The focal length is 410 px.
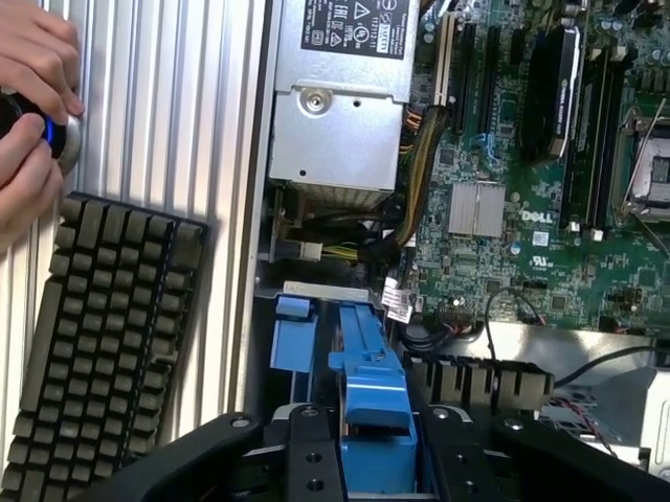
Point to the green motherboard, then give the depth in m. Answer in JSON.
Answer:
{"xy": [503, 251], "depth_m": 0.353}

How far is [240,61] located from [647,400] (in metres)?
0.41

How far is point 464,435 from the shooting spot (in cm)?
9.9

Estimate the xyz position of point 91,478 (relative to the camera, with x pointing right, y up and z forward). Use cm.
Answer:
(-21.1, -19.4, 35.5)

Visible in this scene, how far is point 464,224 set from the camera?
1.131 feet

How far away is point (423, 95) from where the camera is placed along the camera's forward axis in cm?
34.5

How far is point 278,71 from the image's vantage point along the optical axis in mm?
201

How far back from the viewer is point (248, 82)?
371 mm

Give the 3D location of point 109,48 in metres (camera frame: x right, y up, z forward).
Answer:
(-0.205, 0.189, 0.371)

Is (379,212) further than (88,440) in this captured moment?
No

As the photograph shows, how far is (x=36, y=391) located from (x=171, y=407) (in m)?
0.11

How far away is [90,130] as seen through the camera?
0.37 meters

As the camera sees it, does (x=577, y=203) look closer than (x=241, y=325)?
No

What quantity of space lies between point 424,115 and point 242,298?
0.17 metres

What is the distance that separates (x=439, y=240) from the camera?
353mm

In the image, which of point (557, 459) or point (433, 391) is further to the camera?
point (433, 391)

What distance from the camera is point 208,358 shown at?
379 millimetres

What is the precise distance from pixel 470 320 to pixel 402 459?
263 mm
